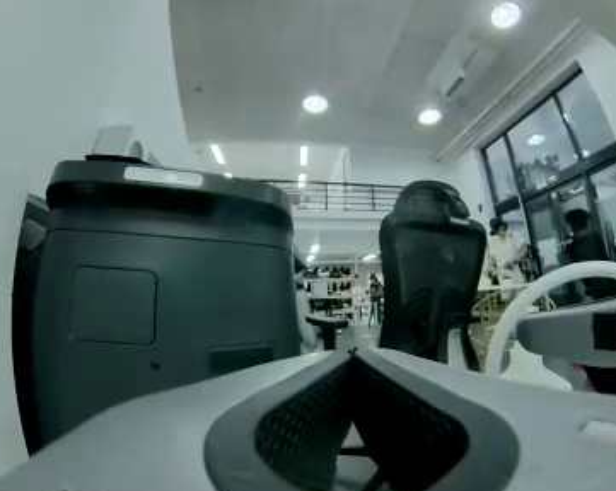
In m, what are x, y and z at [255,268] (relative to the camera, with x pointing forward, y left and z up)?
(0.501, 0.102, -0.045)

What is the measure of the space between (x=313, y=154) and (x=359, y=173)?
1272 mm

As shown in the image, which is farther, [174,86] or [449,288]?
[174,86]

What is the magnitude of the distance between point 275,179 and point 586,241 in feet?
19.894

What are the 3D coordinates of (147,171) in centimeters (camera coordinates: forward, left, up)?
(38.8, 26.5, 11.4)

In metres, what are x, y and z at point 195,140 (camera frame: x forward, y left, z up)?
(5.551, 2.656, 2.347)

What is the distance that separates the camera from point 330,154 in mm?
6302

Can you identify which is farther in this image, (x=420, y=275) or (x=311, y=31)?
(x=311, y=31)

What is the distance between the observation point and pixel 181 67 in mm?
3825

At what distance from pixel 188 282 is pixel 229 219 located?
0.135 meters

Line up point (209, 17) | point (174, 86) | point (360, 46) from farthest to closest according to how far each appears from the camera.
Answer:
point (360, 46) → point (209, 17) → point (174, 86)

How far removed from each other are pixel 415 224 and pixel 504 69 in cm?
536.3

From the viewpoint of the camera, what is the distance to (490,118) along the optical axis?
4.529 m

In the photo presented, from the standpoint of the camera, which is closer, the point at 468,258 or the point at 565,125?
the point at 468,258

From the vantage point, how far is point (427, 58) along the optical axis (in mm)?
3523

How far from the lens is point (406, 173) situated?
6.290 meters

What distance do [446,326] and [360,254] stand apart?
5.519 m

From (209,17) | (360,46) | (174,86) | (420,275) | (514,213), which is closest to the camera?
(420,275)

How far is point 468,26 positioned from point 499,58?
101.5 centimetres

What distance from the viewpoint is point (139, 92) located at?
71.50 inches

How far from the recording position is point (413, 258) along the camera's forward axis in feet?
2.373

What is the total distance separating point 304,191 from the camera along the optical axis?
6.372 metres

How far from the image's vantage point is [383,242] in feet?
2.331
